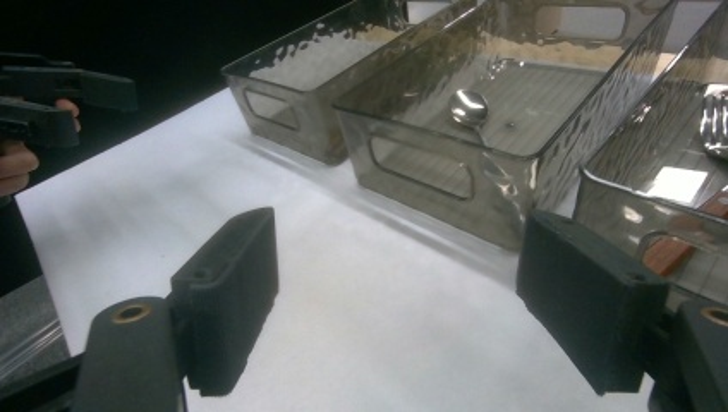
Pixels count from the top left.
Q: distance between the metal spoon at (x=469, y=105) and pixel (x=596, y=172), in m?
0.173
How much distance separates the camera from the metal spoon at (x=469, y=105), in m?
0.340
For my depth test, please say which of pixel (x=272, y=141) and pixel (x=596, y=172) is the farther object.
pixel (x=272, y=141)
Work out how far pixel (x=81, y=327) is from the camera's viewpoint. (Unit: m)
0.267
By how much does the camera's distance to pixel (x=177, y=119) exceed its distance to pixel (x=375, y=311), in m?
0.278
